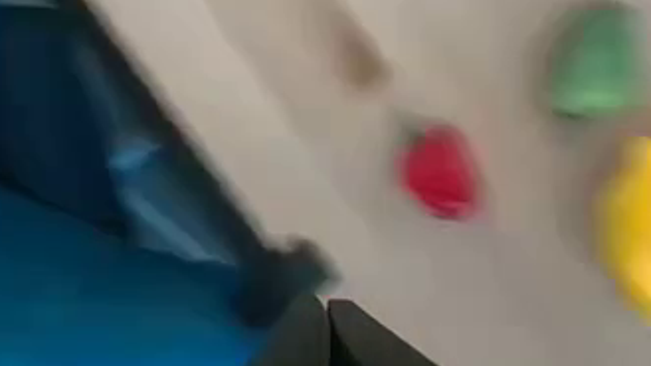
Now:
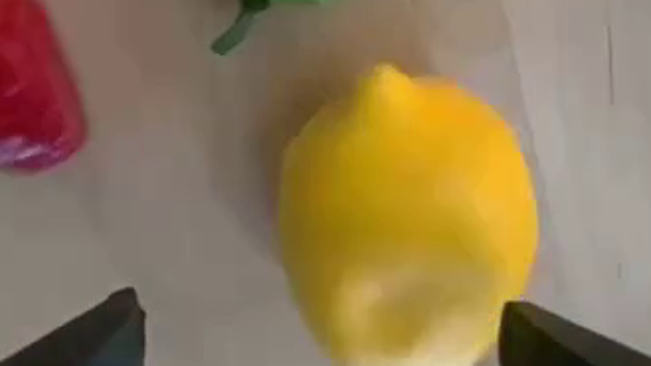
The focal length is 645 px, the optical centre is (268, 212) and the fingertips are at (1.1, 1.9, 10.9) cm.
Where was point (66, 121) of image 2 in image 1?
[475, 191]
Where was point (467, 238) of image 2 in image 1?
out of view
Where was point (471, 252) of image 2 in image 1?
out of view
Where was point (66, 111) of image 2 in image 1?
[475, 187]
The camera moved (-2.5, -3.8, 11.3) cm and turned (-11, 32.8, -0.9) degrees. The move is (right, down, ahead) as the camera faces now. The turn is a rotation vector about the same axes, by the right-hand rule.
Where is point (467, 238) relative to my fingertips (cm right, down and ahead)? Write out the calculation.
Match in image 1: out of view, so can't triangulate
Depth by eye: about 10.6 cm
Right of the camera = (x - centre x) * depth / focal length = (467 - 268) * 10.6 / 645 = 3.3 cm
Down from the camera = (y - centre y) * depth / focal length = (238 - 212) * 10.6 / 645 = 0.4 cm
From the fingertips = (right, down, depth) - fingertips = (3.3, 0.4, 10.6) - (1.1, 1.9, 10.9) = (2.2, -1.5, -0.3) cm
Would the fingertips close on that exact spot? maybe
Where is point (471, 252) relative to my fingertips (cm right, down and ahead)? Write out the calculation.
Match in image 1: out of view, so can't triangulate
Depth by eye: about 10.7 cm
Right of the camera = (x - centre x) * depth / focal length = (471 - 268) * 10.7 / 645 = 3.4 cm
Down from the camera = (y - centre y) * depth / focal length = (252 - 212) * 10.7 / 645 = 0.7 cm
From the fingertips = (right, down, depth) - fingertips = (3.4, 0.7, 10.7) - (1.1, 1.9, 10.9) = (2.3, -1.2, -0.2) cm
Would the fingertips close on that exact spot? maybe
